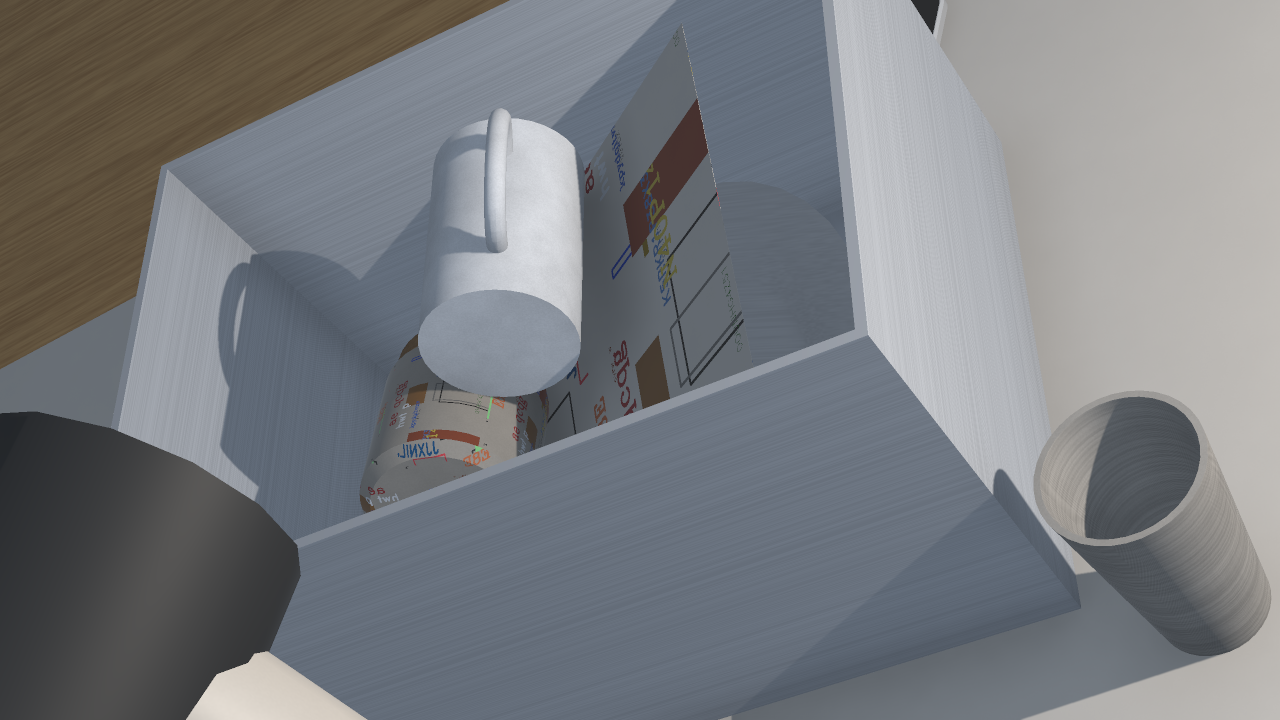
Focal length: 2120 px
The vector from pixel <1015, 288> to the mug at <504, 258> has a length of 26 cm.
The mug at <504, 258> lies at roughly 98 cm from the camera.
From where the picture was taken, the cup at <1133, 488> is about 90 cm away.
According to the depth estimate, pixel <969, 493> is 88 cm from the camera.
